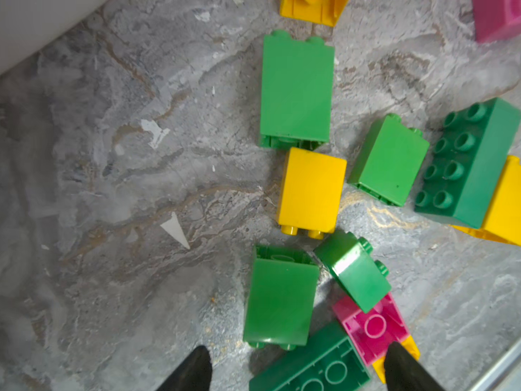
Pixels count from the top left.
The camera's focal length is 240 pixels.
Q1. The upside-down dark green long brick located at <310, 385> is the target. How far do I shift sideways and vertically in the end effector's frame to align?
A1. 0.9 cm to the right / 5.2 cm down

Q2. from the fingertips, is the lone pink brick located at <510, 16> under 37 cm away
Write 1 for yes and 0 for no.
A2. 1

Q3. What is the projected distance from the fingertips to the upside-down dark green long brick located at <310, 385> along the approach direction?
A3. 2.1 cm

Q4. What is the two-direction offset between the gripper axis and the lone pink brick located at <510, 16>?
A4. 12.3 cm to the right / 12.4 cm up

